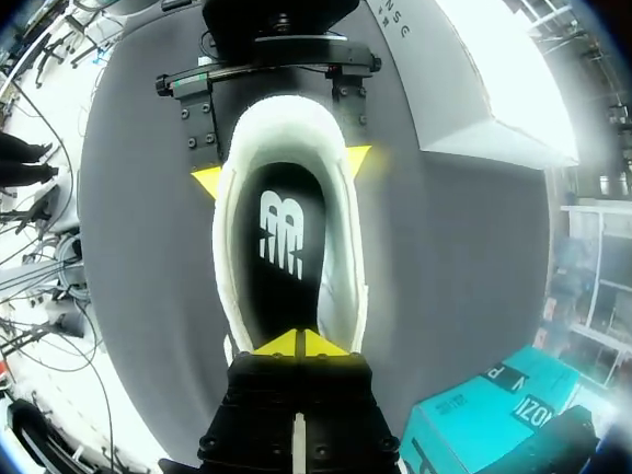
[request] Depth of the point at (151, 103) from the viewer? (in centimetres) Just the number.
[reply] 17
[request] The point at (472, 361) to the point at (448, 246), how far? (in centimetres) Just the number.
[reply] 19
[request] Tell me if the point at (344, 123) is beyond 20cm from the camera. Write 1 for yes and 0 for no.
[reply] 0
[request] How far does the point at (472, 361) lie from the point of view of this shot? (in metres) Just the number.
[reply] 0.24
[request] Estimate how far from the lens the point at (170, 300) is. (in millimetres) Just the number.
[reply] 182
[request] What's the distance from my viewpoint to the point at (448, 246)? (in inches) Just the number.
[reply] 9
